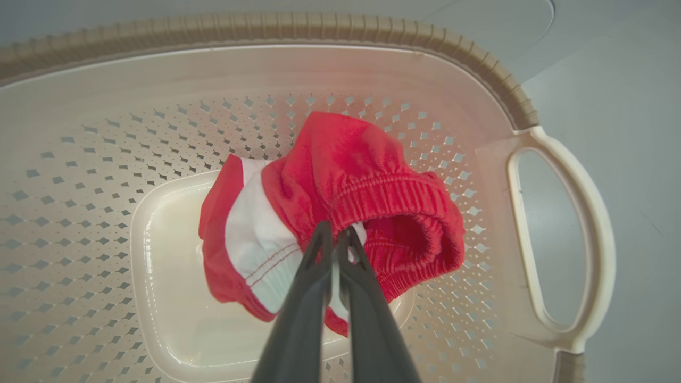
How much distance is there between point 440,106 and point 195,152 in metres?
0.165

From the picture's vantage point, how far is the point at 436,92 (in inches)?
5.18

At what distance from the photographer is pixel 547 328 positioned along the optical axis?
4.38 inches

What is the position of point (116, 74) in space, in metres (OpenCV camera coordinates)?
(-0.095, -0.047, 0.105)

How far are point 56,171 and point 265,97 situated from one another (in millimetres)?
128

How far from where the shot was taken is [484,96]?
0.118 m

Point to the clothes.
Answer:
[366, 175]

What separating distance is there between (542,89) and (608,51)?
171 mm

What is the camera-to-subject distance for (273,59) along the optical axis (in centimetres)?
11.7

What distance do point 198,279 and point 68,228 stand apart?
0.319 ft

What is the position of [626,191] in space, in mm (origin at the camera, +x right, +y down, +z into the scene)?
(399, 7, 341)

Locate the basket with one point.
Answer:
(265, 32)

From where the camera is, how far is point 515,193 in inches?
4.75

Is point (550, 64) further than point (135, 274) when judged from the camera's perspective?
Yes

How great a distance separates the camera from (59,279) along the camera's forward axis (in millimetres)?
158

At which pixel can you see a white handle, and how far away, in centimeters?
(584, 212), 9.4 centimeters

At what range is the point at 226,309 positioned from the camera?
0.222 m

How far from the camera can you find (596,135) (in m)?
0.341

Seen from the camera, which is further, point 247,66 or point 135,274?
point 135,274

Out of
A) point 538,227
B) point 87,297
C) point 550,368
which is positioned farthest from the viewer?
point 538,227
